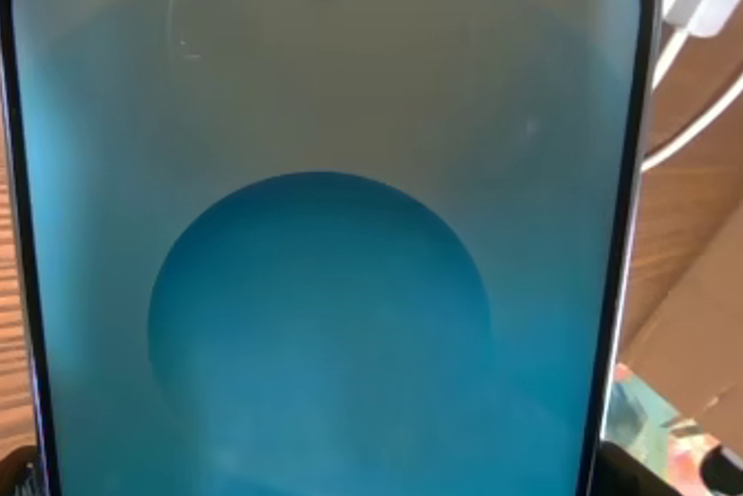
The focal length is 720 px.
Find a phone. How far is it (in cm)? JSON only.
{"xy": [322, 100], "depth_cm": 7.5}
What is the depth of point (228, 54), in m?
0.074
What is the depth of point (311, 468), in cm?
8.8
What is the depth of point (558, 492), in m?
0.089
